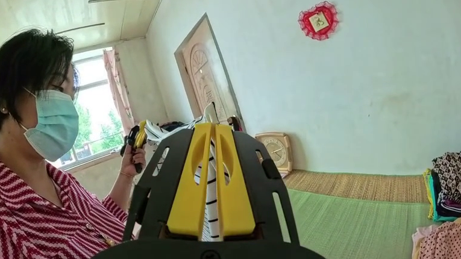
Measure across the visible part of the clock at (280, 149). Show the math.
Actual size ≈ 31.2 cm
Edges: (268, 132), (292, 165)
Size in pixels = sqrt((292 - 268)^2 + (165 - 132)^2) = 41 px
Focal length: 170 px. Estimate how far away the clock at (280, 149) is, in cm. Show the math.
Distance = focal length * actual size / size in pixels = 170 * 31.2 / 41 = 129.4 cm
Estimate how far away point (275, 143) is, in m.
1.250
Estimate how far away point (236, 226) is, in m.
0.060
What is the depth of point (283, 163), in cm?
121.8
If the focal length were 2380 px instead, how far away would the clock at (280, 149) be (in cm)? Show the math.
Distance = focal length * actual size / size in pixels = 2380 * 31.2 / 41 = 1811.1 cm
